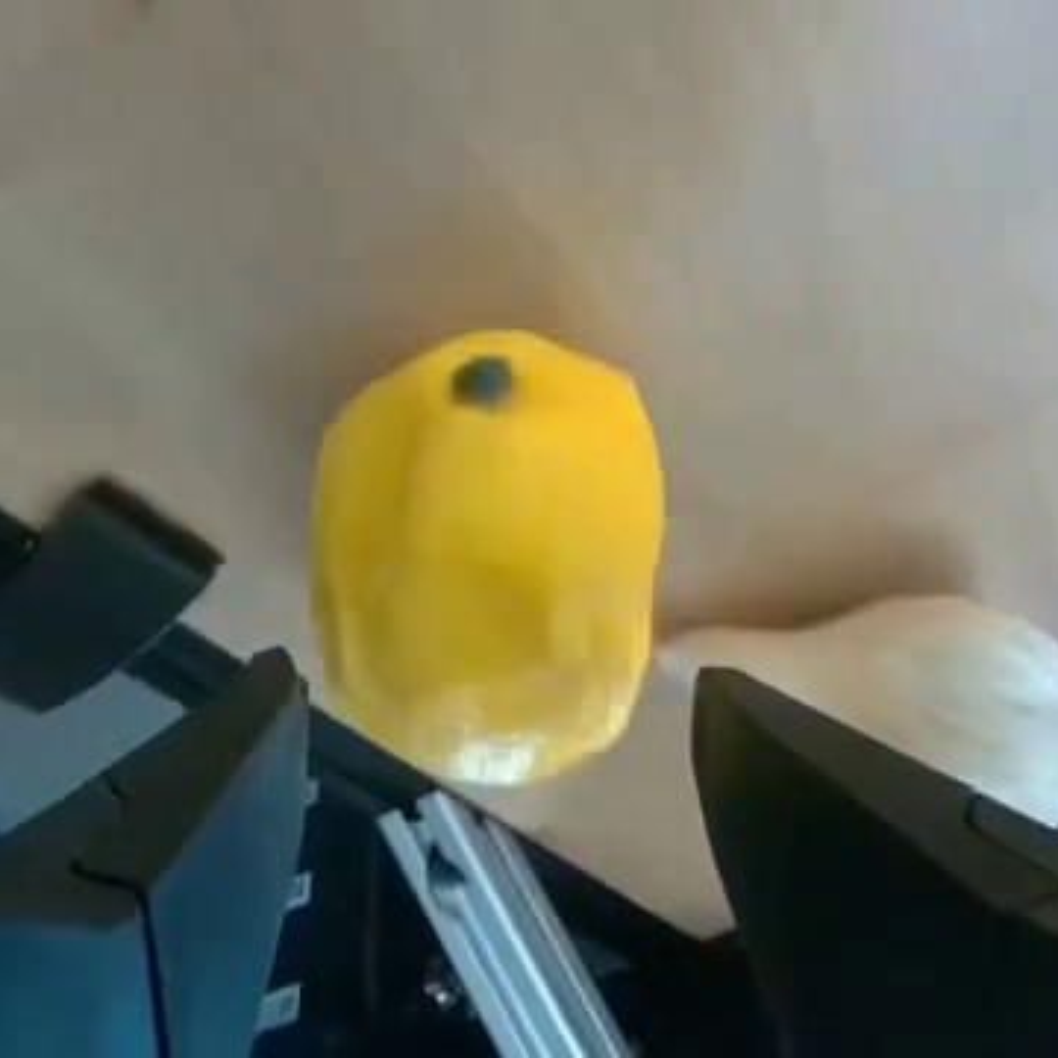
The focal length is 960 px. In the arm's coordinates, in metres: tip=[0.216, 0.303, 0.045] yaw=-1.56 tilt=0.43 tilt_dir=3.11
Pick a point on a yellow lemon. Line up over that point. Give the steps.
Yellow lemon: pixel (486, 551)
Going straight down, the gripper lands at: (516, 692)
Error right in the image: about -0.005 m
Error up in the image: about 0.017 m
Image right, in the arm's axes = (cos(yaw), sin(yaw)) = (cos(-1.56), sin(-1.56)) = (0.011, -1.000)
Image up, in the arm's axes = (-sin(yaw), cos(yaw)) = (1.000, 0.011)
Move = error right * image right + error up * image up = -0.005 * (0.011, -1.000) + 0.017 * (1.000, 0.011) = (0.017, 0.005) m
Goal = tip + move = (0.216, 0.303) + (0.017, 0.005) = (0.233, 0.308) m
Length of the move = sqrt(0.017^2 + 0.005^2) = 0.018 m
Lined up before the move (within 0.02 m)? 0.018 < 0.02, so yes
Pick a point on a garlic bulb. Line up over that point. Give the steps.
Garlic bulb: pixel (915, 683)
Going straight down, the gripper lands at: (516, 692)
Error right in the image: about 0.064 m
Error up in the image: about -0.029 m
Image right, in the arm's axes = (cos(yaw), sin(yaw)) = (cos(-1.56), sin(-1.56)) = (0.011, -1.000)
Image up, in the arm's axes = (-sin(yaw), cos(yaw)) = (1.000, 0.011)
Move = error right * image right + error up * image up = 0.064 * (0.011, -1.000) + (-0.029) * (1.000, 0.011) = (-0.028, -0.064) m
Goal = tip + move = (0.216, 0.303) + (-0.028, -0.064) = (0.188, 0.239) m
Length of the move = sqrt((-0.028)^2 + (-0.064)^2) = 0.070 m
Lined up before the move (within 0.02 m)? 0.070 >= 0.02, so no
